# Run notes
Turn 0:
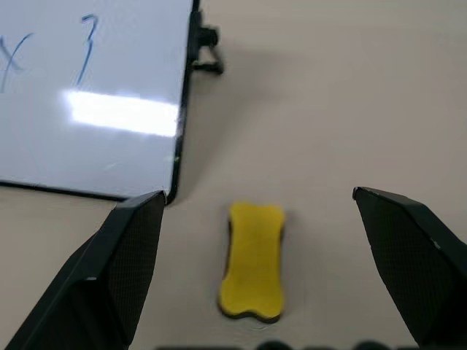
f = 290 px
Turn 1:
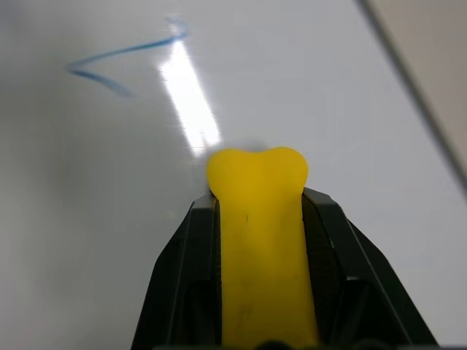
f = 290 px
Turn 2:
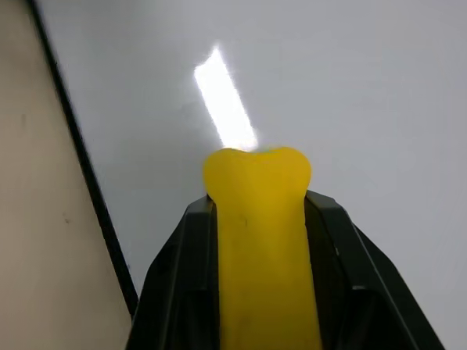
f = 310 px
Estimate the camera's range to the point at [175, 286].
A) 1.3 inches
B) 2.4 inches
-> B
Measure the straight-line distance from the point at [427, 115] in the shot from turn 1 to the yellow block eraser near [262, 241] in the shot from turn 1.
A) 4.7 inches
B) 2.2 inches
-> A
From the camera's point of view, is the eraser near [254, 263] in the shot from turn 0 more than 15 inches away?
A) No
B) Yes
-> A
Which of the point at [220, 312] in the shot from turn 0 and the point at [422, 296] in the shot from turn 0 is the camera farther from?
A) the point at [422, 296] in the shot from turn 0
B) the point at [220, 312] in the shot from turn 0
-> B
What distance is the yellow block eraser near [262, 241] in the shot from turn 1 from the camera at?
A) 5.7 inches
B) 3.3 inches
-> B
